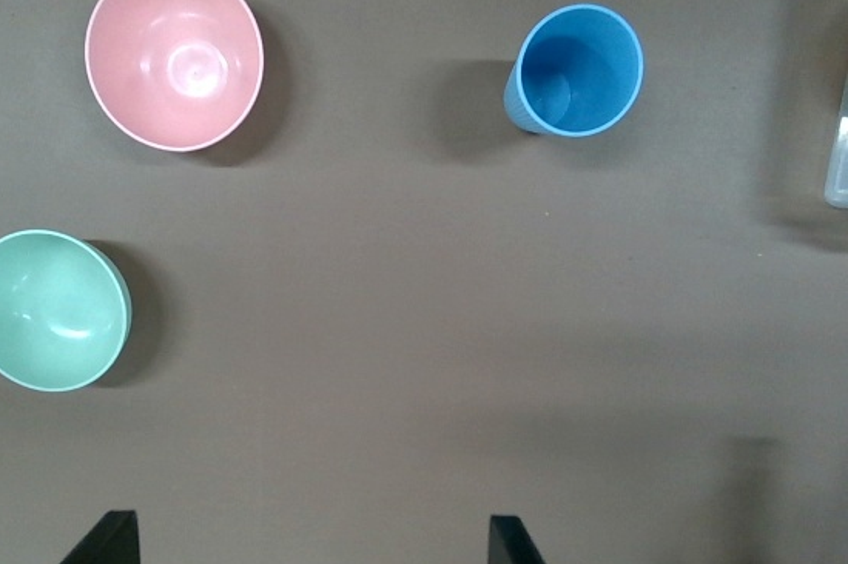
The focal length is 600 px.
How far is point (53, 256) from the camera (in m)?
0.51
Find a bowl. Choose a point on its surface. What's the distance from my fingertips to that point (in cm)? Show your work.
Where the fingertips would meet: pixel (319, 527), depth: about 16.4 cm
Bowl: pixel (174, 57), depth: about 48.5 cm
Forward = object depth - fingertip depth = 48.5 - 16.4 = 32.1 cm
Right of the fingertips: about -13.9 cm
Down from the fingertips: about -26.7 cm
Total distance = sqrt(forward^2 + right^2 + down^2) = sqrt(32.1^2 + (-13.9)^2 + (-26.7)^2) = 44.0 cm
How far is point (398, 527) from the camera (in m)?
0.57
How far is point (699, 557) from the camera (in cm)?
57.0
